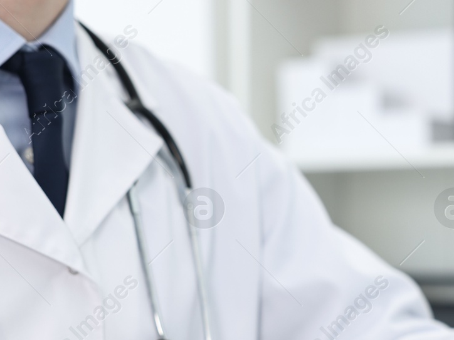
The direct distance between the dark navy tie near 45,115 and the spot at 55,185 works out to 6.1 centimeters.
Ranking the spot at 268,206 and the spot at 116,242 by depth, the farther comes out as the spot at 268,206.
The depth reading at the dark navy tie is 113.1 centimeters.
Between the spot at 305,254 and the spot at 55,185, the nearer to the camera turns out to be the spot at 55,185.
